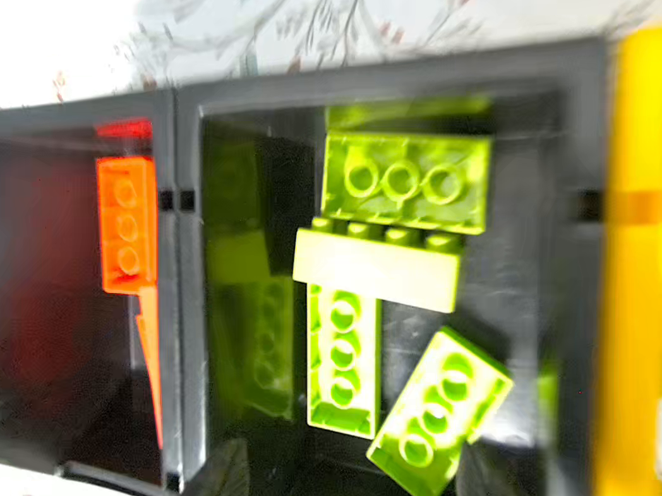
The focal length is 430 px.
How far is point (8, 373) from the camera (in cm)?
19.1
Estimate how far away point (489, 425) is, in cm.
17.9
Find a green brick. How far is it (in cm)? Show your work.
Location: (457, 388)
Endpoints: (395, 480), (480, 349)
Span in pixels = √((480 − 395)² + (480 − 349)²) = 156 px
True span ≈ 6.7 cm
Depth = focal length × true span / span in pixels = 430 × 6.7 / 156 = 18.5 cm
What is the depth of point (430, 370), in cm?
17.3
